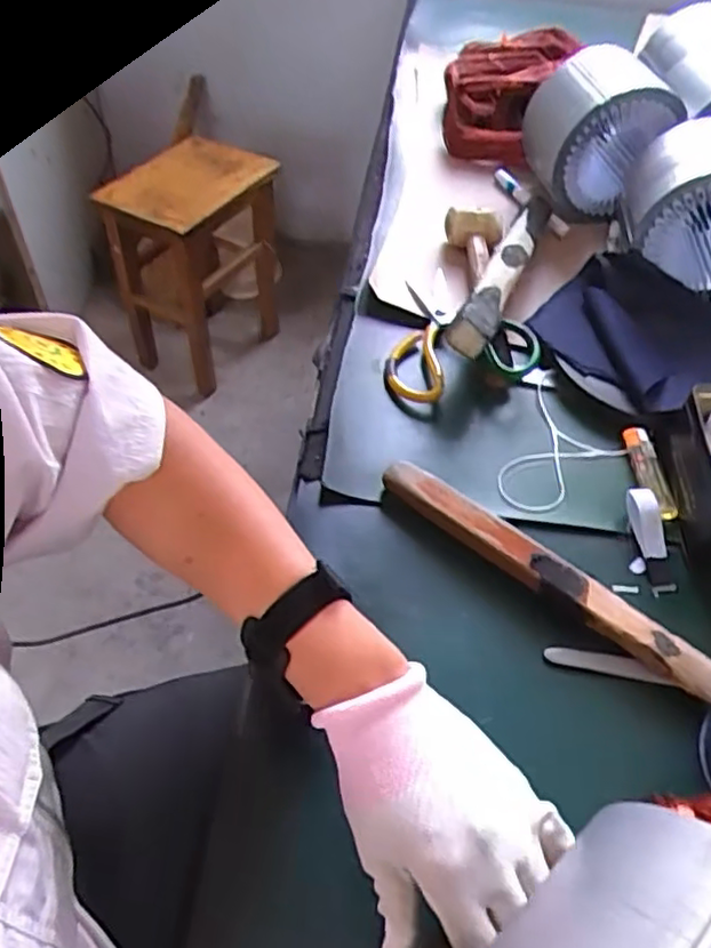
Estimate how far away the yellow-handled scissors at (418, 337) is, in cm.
69.8
